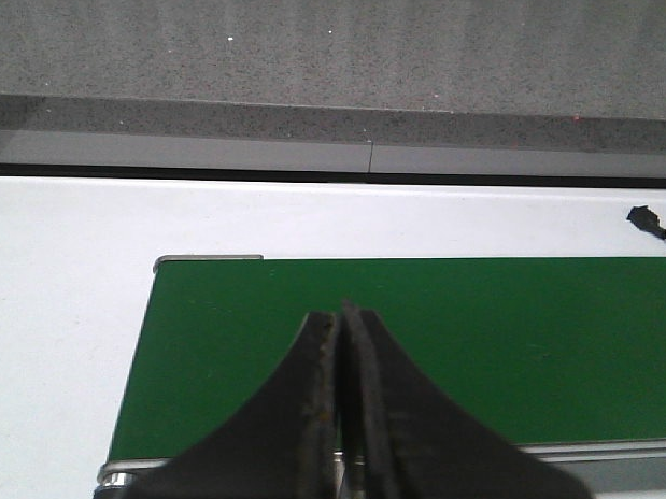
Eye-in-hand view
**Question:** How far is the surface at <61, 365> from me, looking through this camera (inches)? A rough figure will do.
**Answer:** 16 inches

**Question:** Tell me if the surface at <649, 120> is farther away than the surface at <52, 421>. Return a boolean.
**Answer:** true

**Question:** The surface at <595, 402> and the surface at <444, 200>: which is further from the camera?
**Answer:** the surface at <444, 200>

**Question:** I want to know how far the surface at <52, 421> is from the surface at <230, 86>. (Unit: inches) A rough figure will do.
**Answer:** 13 inches

